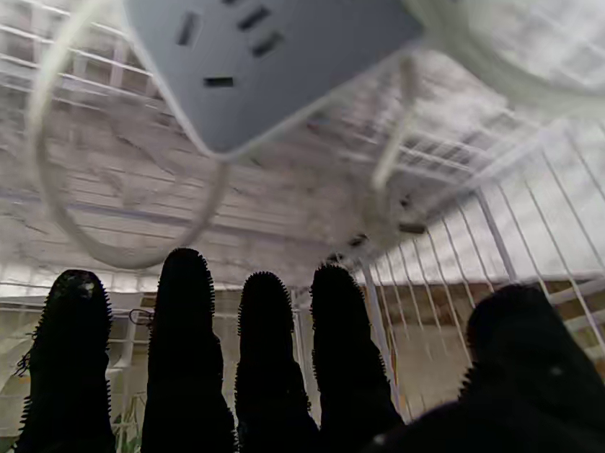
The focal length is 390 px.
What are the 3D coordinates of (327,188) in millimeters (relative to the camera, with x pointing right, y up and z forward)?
(17, 27, 277)

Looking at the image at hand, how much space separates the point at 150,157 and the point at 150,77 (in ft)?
0.20

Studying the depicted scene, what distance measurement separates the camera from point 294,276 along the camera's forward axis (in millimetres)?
415

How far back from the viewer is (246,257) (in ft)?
1.20

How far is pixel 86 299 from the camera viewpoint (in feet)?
0.31

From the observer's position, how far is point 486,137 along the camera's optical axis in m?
0.25

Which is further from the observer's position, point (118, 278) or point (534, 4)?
point (118, 278)

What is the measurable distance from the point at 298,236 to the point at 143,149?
155 millimetres

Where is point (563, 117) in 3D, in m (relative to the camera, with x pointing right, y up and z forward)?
(0.151, 0.064, 0.238)

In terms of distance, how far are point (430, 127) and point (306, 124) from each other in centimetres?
7.4

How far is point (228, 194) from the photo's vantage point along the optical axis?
27.2 cm

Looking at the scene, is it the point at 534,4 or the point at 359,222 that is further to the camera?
the point at 359,222

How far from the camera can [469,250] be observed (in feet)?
1.31

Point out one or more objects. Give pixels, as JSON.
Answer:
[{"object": "strip", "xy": [271, 45]}]

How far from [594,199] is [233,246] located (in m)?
0.30

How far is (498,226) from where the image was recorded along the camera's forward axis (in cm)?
35.9

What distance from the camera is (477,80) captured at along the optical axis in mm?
205

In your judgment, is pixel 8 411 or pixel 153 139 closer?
pixel 153 139
